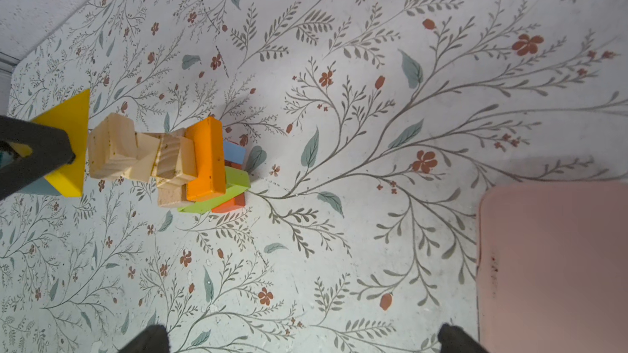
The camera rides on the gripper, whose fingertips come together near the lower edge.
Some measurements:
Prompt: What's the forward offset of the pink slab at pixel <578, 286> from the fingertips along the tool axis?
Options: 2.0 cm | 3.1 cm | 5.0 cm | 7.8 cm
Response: 3.1 cm

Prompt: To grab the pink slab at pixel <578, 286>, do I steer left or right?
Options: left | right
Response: right

